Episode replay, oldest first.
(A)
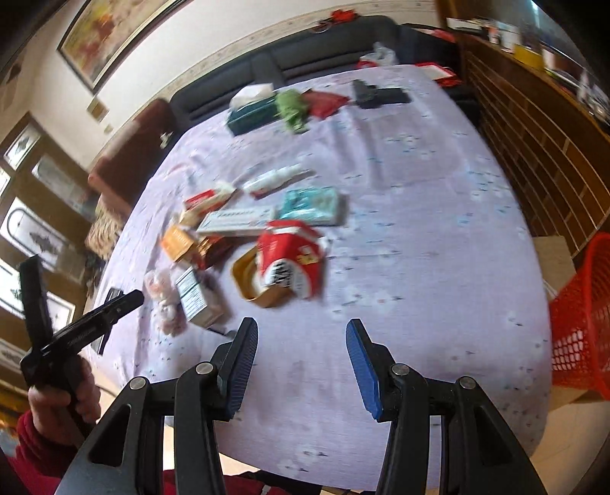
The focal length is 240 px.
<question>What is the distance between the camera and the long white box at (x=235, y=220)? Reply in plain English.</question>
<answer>The depth of the long white box at (x=235, y=220) is 30.7 centimetres.</answer>
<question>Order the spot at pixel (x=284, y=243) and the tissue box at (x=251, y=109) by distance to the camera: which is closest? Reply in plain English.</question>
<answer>Of the spot at pixel (x=284, y=243) and the tissue box at (x=251, y=109), the shallower in depth is the spot at pixel (x=284, y=243).</answer>
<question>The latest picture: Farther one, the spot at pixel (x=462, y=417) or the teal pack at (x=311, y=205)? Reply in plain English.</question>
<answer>For the spot at pixel (x=462, y=417) versus the teal pack at (x=311, y=205), the deeper object is the teal pack at (x=311, y=205).</answer>
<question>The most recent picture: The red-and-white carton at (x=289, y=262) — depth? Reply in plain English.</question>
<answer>The camera is separated from the red-and-white carton at (x=289, y=262) by 23.5 centimetres.</answer>
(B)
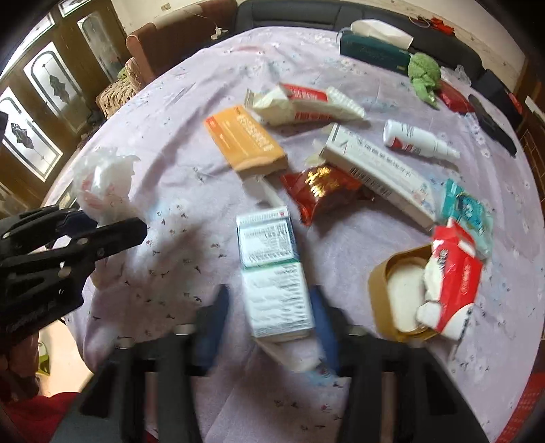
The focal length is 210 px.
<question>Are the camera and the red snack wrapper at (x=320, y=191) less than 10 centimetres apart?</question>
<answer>Nope</answer>
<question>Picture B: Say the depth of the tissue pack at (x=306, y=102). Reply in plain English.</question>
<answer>The image puts the tissue pack at (x=306, y=102) at a depth of 16.8 centimetres.</answer>
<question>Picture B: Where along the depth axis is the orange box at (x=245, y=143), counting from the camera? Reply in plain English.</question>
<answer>The estimated depth of the orange box at (x=245, y=143) from the camera is 16.4 centimetres.</answer>
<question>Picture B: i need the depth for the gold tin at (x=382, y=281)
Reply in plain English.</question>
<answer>Relative to the camera, the gold tin at (x=382, y=281) sits at a depth of 11.1 centimetres.</answer>
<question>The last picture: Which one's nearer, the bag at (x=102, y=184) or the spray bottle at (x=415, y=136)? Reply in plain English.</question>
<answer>Between the spray bottle at (x=415, y=136) and the bag at (x=102, y=184), the nearer to the camera turns out to be the bag.</answer>
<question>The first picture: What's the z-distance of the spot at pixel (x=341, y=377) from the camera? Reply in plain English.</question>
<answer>The image puts the spot at pixel (x=341, y=377) at a depth of 19.8 centimetres.</answer>
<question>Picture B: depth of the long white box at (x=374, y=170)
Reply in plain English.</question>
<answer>The camera sees the long white box at (x=374, y=170) at a depth of 12.8 centimetres.</answer>
